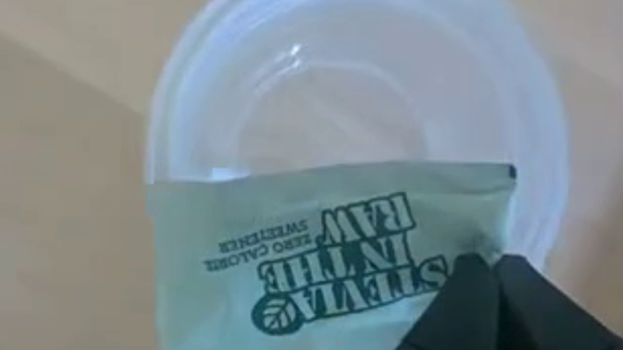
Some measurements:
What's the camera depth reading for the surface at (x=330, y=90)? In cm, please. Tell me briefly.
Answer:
Depth: 21.9 cm.
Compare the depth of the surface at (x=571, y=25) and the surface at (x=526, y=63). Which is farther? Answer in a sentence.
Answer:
The surface at (x=571, y=25) is deeper.
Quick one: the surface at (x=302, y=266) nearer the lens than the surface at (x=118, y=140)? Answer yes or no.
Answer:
yes
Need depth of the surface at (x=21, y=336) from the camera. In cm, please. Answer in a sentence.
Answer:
That's 20.5 cm.
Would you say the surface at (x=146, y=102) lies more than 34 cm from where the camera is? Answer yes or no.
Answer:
no
